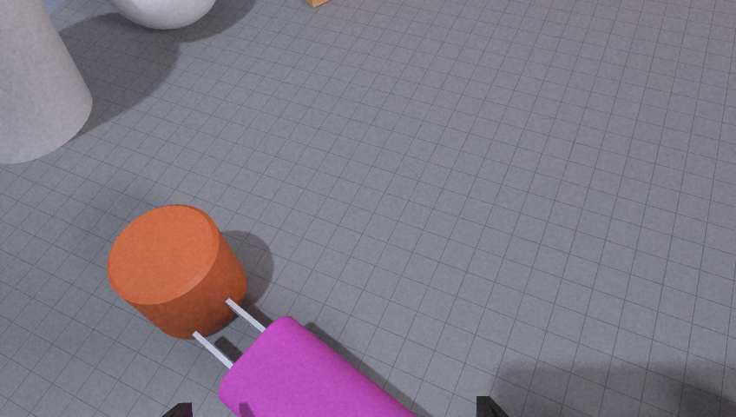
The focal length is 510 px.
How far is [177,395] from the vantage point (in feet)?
0.490

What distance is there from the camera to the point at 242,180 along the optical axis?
0.191m

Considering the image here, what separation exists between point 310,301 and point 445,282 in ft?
0.141

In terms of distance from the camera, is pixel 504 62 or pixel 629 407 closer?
pixel 629 407

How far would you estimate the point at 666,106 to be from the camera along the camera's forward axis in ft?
0.631

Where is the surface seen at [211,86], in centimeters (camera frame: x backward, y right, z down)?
(-22.2, -6.8, -5.3)

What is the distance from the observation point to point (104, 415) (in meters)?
0.148

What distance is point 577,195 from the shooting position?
174 millimetres

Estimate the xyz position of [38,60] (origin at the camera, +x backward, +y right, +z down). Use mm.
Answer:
(-185, -119, -53)

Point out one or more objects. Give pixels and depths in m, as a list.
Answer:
- cylinder (177, 271): 0.138 m
- plug (298, 377): 0.130 m

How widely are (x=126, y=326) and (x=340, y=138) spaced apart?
0.324 feet

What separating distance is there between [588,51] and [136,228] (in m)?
0.184

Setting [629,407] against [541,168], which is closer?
[629,407]

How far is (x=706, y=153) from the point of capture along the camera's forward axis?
0.179 m

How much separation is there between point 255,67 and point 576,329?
166 millimetres

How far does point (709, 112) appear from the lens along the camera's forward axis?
0.189 meters

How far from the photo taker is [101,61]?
238mm

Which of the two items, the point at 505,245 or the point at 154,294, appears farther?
the point at 505,245
